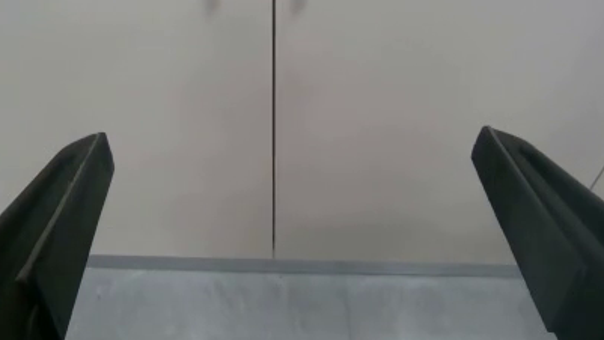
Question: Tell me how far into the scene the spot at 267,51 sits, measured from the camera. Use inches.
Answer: Looks like 18.5 inches.

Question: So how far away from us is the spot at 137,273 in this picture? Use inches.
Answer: 30.3 inches, roughly.

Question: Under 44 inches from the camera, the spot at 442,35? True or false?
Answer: true

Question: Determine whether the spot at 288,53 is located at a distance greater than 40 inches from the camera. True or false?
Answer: false

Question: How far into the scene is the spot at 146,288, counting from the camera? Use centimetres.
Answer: It's about 75.4 centimetres away.

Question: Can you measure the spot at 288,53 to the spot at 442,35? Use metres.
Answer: The distance is about 0.144 metres.

